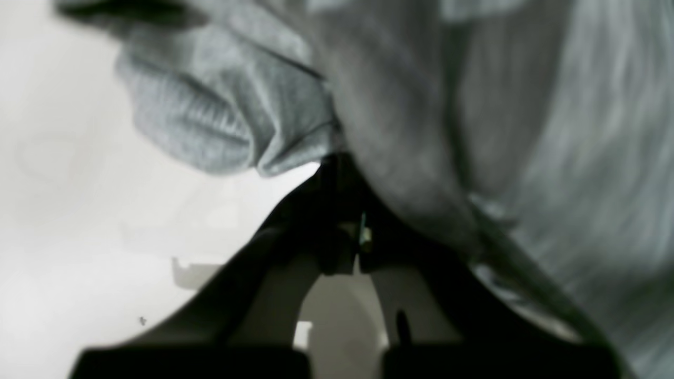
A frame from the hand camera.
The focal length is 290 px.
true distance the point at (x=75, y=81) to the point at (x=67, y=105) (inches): 0.4
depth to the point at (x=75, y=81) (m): 0.105
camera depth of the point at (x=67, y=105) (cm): 10.7
